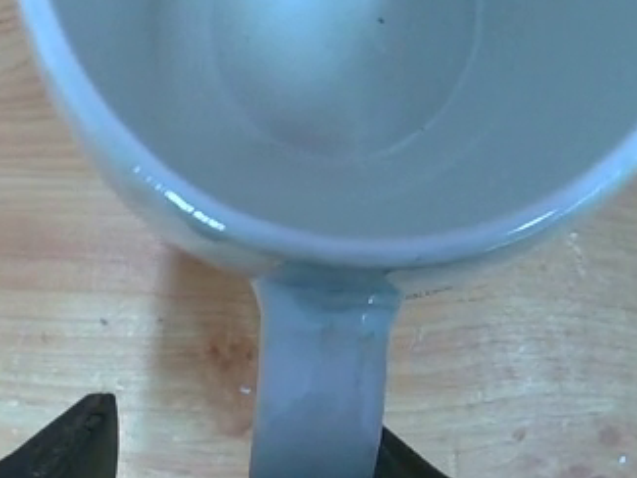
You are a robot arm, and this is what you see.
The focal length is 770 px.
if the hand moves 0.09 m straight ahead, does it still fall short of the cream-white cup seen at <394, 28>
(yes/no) No
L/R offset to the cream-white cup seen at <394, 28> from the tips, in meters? Right by 0.033 m
